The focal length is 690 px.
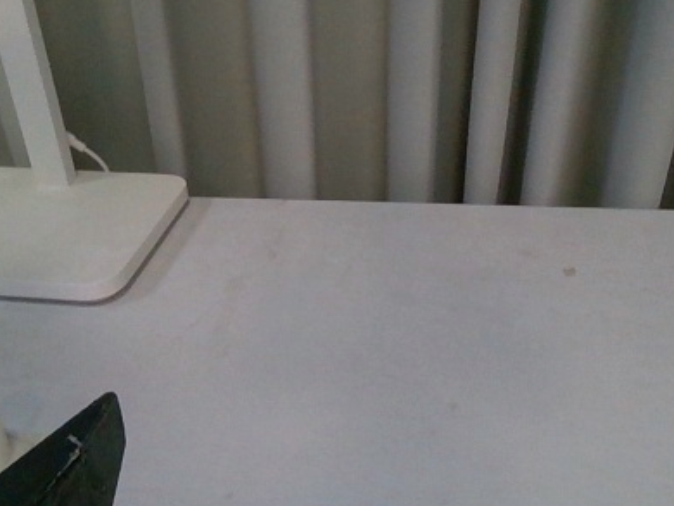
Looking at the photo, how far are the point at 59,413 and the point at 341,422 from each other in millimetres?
146

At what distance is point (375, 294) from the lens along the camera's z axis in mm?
441

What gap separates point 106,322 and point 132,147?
0.238 metres

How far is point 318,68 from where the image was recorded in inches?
21.79

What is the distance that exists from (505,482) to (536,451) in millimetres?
26

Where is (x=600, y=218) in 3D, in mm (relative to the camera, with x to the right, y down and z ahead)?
(201, -26, 525)

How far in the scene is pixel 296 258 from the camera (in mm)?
485

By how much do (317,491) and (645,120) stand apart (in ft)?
1.201

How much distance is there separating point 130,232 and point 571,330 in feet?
0.976

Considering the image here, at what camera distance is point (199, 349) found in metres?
0.396

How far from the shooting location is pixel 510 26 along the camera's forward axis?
488 mm

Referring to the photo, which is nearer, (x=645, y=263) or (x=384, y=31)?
(x=645, y=263)

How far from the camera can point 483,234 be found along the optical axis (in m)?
0.508

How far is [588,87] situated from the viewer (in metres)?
0.513

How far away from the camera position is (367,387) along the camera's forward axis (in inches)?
14.31

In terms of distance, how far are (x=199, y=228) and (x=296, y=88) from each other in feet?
0.439

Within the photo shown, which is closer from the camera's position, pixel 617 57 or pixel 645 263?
pixel 645 263

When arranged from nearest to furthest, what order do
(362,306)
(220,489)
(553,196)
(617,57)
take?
(220,489), (362,306), (617,57), (553,196)

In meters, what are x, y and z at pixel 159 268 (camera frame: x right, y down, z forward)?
(-0.123, 0.011, 0.478)

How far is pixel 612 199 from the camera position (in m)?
0.545

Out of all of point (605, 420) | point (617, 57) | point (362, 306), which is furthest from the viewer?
point (617, 57)

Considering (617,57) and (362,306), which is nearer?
(362,306)

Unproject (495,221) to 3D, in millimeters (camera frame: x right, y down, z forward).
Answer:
(120, -24, 525)
